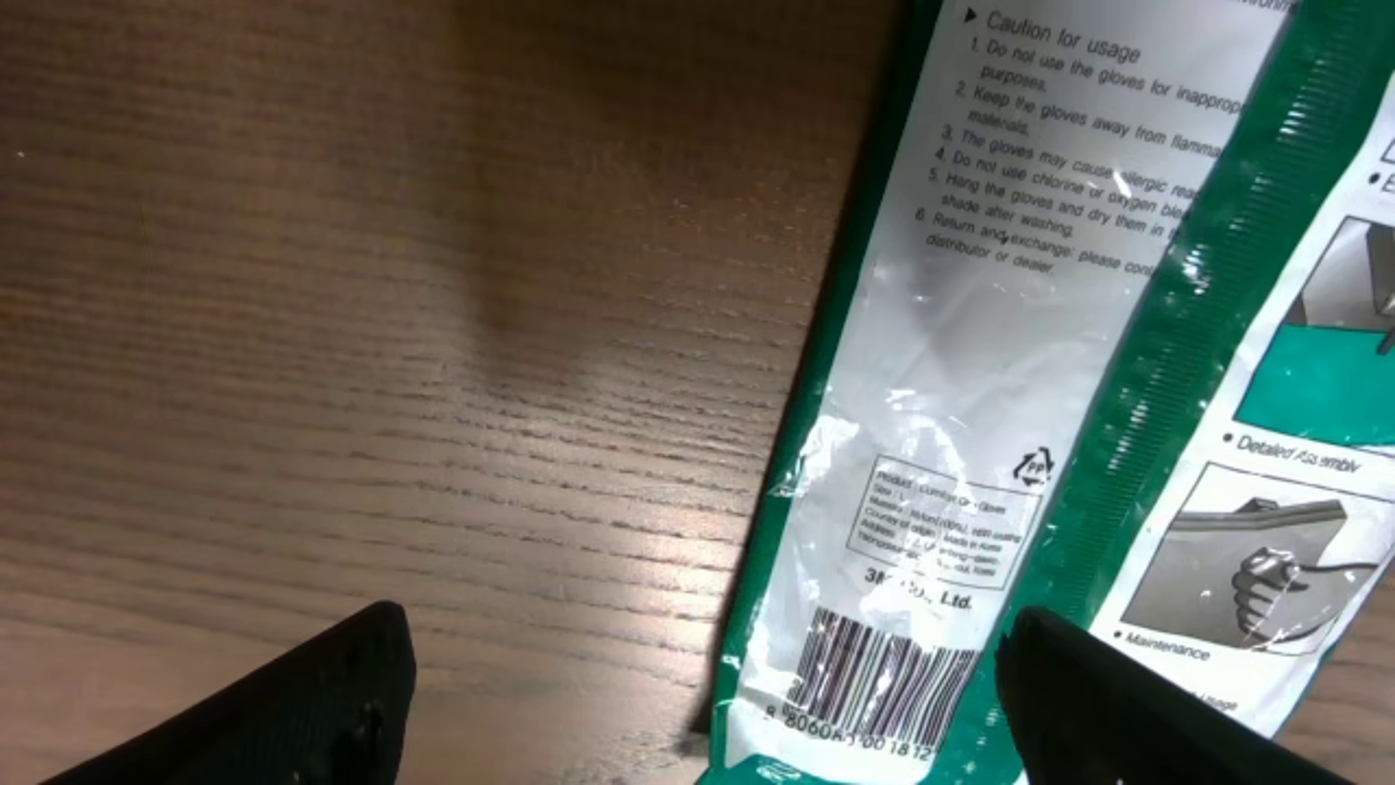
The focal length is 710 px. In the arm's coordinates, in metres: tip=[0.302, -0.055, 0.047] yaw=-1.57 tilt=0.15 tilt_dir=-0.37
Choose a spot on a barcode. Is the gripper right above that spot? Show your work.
Barcode: at (879, 687)
Where the gripper would land: (683, 467)
Gap right in the image ≈ 0.043 m
Gap up in the image ≈ -0.049 m
Image right, in the arm's axes = (cos(yaw), sin(yaw)) = (cos(-1.57), sin(-1.57)) = (0.001, -1.000)
Image up, in the arm's axes = (-sin(yaw), cos(yaw)) = (1.000, 0.001)
Move = gap right × image right + gap up × image up = 0.043 × (0.001, -1.000) + (-0.049) × (1.000, 0.001) = (-0.049, -0.043) m
Goal = tip + move = (0.302, -0.055) + (-0.049, -0.043) = (0.253, -0.098) m
Distance to move = √((-0.049)² + (-0.043)²) = 0.065 m
Lined up (within 0.02 m)? 0.065 ≥ 0.02, so no
